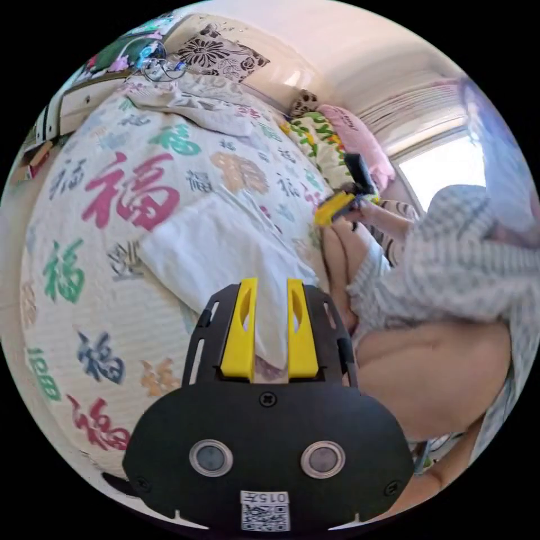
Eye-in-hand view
<question>depth of the t-shirt at (219, 253)
Options: 9.8 centimetres | 17.8 centimetres | 32.3 centimetres | 58.9 centimetres</question>
<answer>32.3 centimetres</answer>
<question>Estimate depth: the point at (270, 379).
Options: 30.8 centimetres | 61.8 centimetres | 43.6 centimetres</question>
<answer>30.8 centimetres</answer>
<question>Measure how far the point at (178, 303) and the point at (344, 313) are from each other.
Options: 111.3 centimetres | 52.5 centimetres</question>
<answer>52.5 centimetres</answer>
<question>Please report the distance between the lens and the point at (188, 251).
Options: 15.2 centimetres | 27.9 centimetres</question>
<answer>27.9 centimetres</answer>
<question>Which one is deeper in the image, the point at (269, 140) or the point at (226, 369)?
Options: the point at (226, 369) | the point at (269, 140)</question>
<answer>the point at (269, 140)</answer>
<question>is the camera less than 15 centimetres away from the point at (178, 303)
Options: Yes | No</question>
<answer>No</answer>
<question>Find the depth of the point at (344, 313).
Options: 33.9 centimetres | 53.5 centimetres | 84.3 centimetres</question>
<answer>53.5 centimetres</answer>
<question>Checking: how far is the point at (161, 352) from my camera right now?
Options: 88.6 centimetres | 42.3 centimetres | 185.8 centimetres | 20.2 centimetres</question>
<answer>20.2 centimetres</answer>
